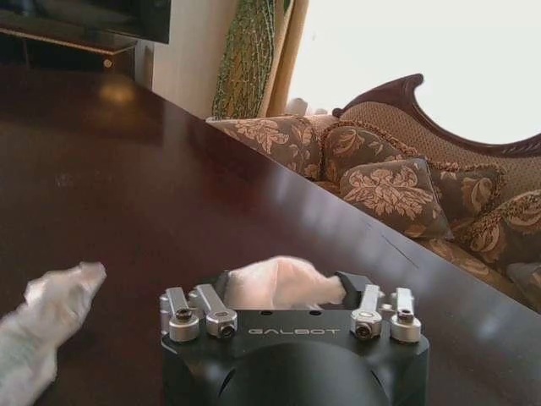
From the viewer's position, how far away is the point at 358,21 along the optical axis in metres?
2.139

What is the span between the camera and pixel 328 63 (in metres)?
2.371

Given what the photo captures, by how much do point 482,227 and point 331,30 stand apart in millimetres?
1787

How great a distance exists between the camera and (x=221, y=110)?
2.056 meters

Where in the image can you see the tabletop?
(170, 187)

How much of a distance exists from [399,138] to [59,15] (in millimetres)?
2022

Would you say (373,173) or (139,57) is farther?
(139,57)

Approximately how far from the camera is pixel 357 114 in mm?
1577

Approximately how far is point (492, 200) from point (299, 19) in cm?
186.6

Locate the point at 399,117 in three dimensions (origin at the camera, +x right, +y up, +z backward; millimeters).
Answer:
(600, 398, -1483)

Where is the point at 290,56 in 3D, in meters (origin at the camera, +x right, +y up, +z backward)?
(0.181, 1.116, -2.463)

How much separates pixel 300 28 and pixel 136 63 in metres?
1.200

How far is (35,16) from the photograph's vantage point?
6.264 ft

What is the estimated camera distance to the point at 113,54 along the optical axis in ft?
6.498

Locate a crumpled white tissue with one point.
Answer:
(279,282)

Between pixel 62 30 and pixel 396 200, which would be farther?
pixel 62 30

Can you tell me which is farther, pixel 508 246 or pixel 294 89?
pixel 294 89

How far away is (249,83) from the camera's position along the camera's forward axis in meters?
1.951

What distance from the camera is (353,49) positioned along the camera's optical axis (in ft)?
7.219
